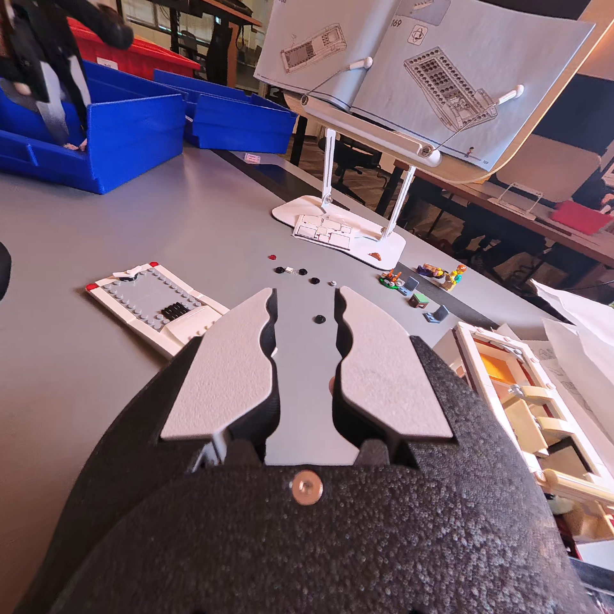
how far between the point at 327,432 and the point at 521,240
[cm] Just the number. 162.7
What's the range from the camera to the point at 103,367 (cm)? Just the number. 18.2
Compare the depth of the point at 94,424 and the point at 250,100; which is closer to the camera? point at 94,424
how far away is the point at 250,100 from the point at 94,424
[cm] Just the number. 93.1
Next, the distance between the point at 57,281 and the point at 103,367. [cm] Just the number. 10.7
